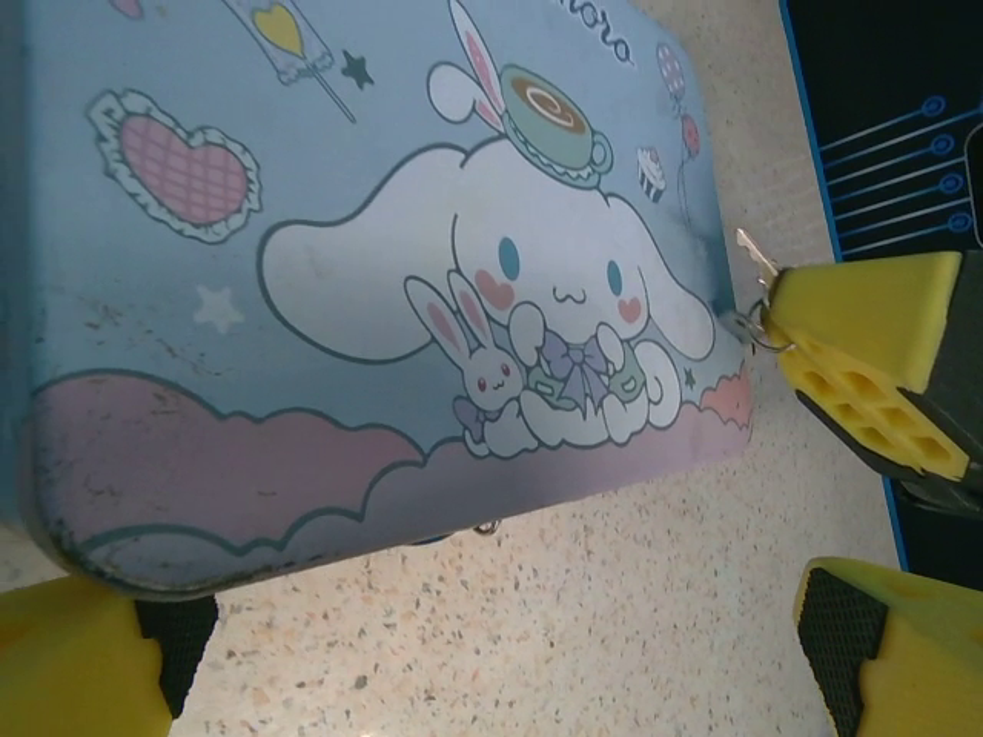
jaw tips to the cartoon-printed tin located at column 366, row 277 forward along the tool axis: 15 millimetres
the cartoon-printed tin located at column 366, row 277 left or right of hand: Left
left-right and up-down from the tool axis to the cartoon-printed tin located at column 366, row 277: 20 millimetres left; 45 millimetres up
